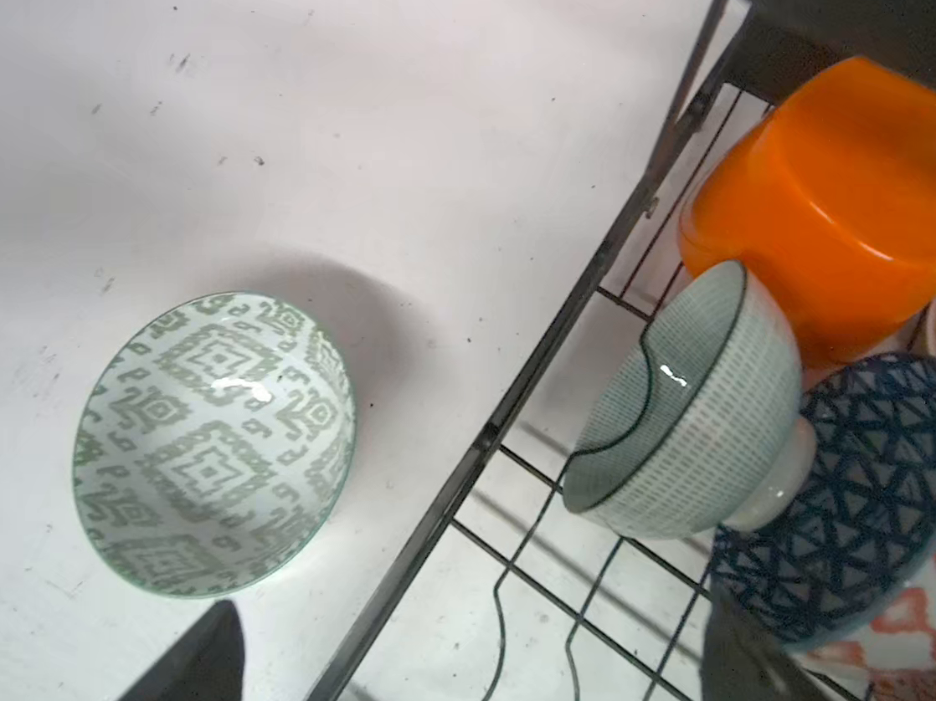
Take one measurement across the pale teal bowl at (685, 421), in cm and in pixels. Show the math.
True size ≈ 8.6 cm
Opposite edges: (634, 536), (785, 318)
Apparent size = √((785 − 634)² + (536 − 318)²) = 265 px
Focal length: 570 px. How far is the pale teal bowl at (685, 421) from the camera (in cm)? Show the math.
Distance from the camera = focal length × true size / apparent size = 570 × 8.6 / 265 = 18.5 cm
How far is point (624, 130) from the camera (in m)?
0.348
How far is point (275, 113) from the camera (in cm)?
36.3
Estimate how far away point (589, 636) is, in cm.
25.2
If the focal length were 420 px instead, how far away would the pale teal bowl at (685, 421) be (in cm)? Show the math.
Distance from the camera = focal length × true size / apparent size = 420 × 8.6 / 265 = 13.6 cm
